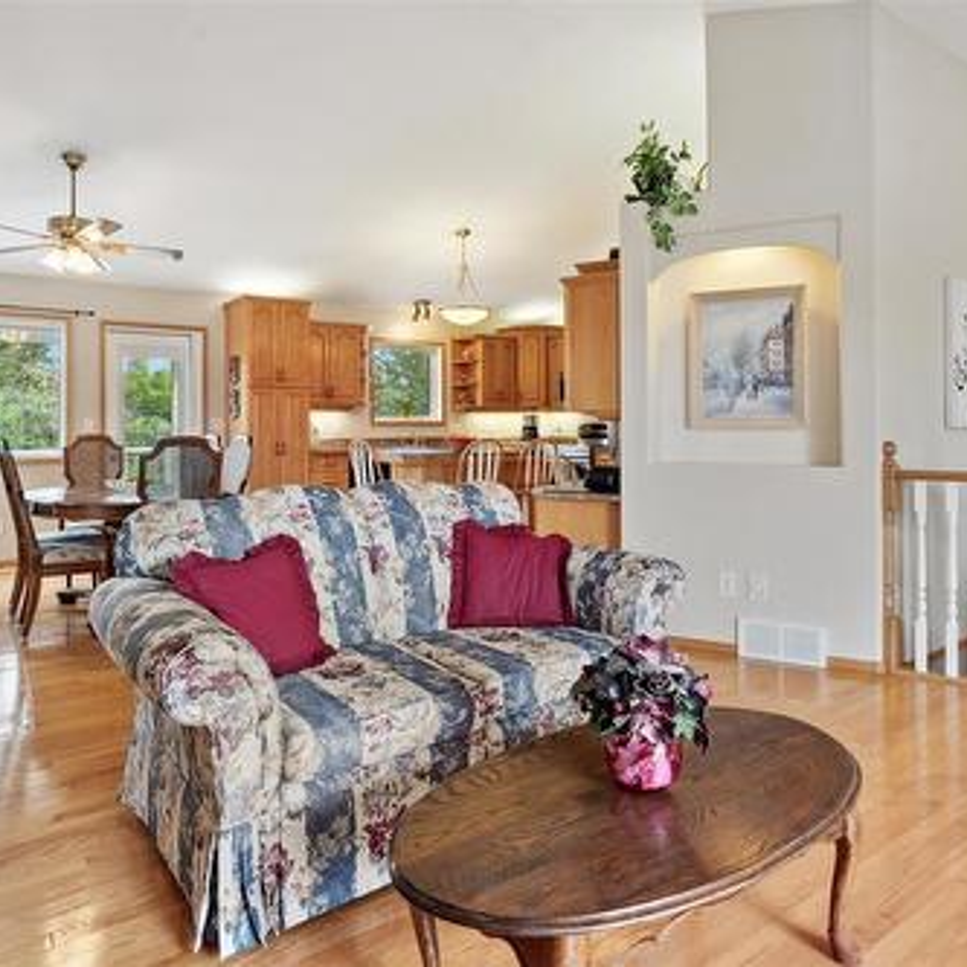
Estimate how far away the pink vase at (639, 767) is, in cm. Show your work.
Edge pixels: (606, 760), (682, 760)
Actual size ≈ 14.3 cm
Apparent size = 682 − 606 = 76 px
Focal length ≈ 860 px
Depth = focal length × actual size / apparent size = 860 × 14.3 / 76 = 161.8 cm
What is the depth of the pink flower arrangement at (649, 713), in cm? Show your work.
Edge pixels: (608, 650), (673, 783)
Actual size ≈ 28.1 cm
Apparent size = √((673 − 608)² + (783 − 650)²) = 148 px
Depth = focal length × actual size / apparent size = 860 × 28.1 / 148 = 163.3 cm
